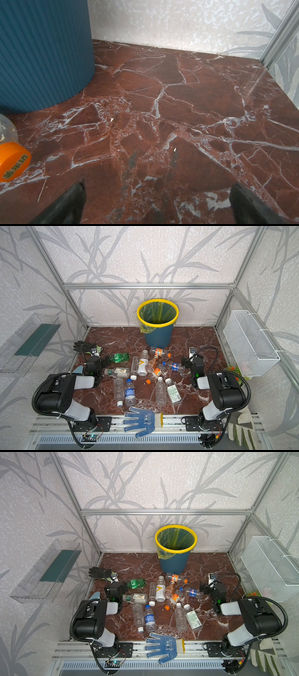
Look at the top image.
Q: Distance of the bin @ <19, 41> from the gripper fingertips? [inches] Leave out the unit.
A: 7.7
